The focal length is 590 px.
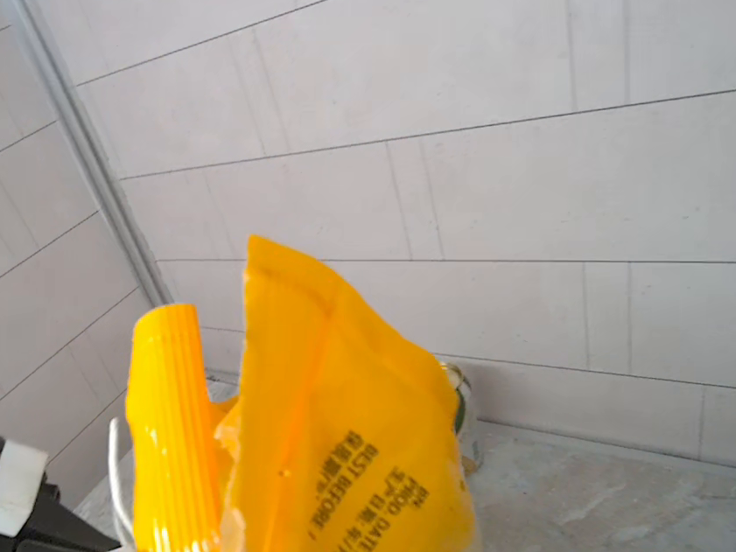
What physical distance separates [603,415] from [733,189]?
25.5cm

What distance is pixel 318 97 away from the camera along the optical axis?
640 mm

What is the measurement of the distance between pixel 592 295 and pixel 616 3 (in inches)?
9.38

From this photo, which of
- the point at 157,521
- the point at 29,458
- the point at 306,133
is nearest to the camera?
the point at 157,521

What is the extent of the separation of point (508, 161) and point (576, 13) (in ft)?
0.398

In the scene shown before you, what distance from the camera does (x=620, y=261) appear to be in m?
0.585

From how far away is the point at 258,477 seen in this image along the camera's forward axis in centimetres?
8.7

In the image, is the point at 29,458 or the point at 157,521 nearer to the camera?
the point at 157,521

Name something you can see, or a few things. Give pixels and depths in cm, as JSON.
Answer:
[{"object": "yellow packet", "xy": [339, 520], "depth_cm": 9.9}]

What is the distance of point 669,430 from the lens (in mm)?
645

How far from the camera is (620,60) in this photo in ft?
1.668

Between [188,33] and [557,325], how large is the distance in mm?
500

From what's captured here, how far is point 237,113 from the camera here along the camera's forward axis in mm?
701

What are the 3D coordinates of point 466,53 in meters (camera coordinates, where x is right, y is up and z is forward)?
(0.075, 0.172, 0.553)

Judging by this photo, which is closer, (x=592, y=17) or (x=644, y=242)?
(x=592, y=17)

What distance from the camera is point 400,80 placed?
0.590 metres

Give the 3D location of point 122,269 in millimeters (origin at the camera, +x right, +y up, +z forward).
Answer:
(-400, 9, 901)

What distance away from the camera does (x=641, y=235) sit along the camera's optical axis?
1.858 ft
